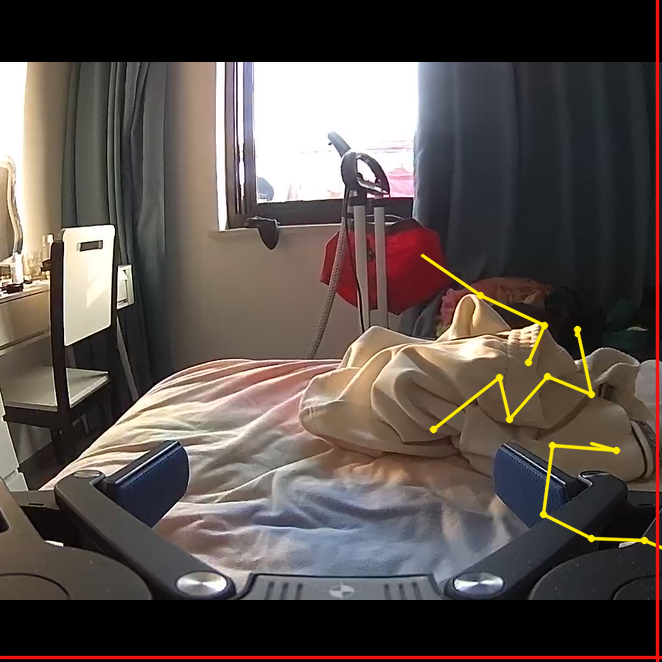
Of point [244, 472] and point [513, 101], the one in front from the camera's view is point [244, 472].
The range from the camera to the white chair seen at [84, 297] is 1.31 metres.
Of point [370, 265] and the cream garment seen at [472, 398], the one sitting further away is point [370, 265].
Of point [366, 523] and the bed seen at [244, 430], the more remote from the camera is the bed seen at [244, 430].
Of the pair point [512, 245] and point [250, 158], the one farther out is point [250, 158].
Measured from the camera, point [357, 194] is 1.23 metres away.
